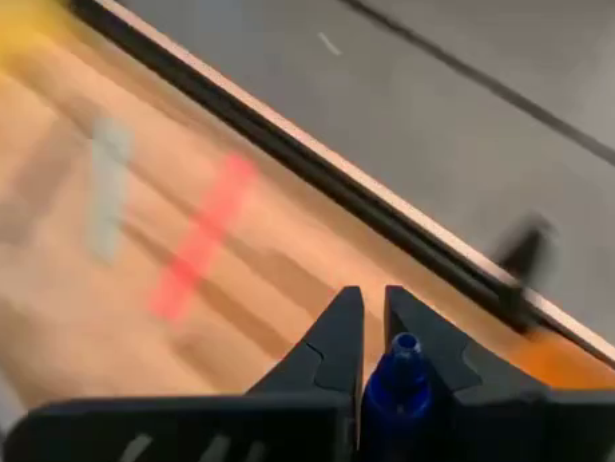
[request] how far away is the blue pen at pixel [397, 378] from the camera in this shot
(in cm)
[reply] 7 cm
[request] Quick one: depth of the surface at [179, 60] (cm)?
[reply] 44 cm
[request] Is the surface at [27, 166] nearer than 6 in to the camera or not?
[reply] no
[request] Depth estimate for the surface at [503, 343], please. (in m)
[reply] 0.34 m
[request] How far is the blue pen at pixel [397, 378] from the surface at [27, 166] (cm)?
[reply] 42 cm
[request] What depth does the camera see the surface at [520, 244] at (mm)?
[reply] 385 mm
